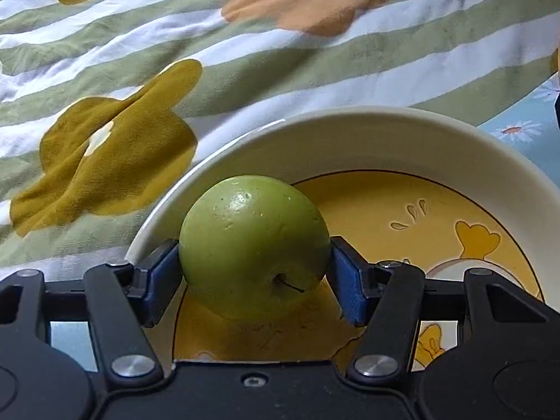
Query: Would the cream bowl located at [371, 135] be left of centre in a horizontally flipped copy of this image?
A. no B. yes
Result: B
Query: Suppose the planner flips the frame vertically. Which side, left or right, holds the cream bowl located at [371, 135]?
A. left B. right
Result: B
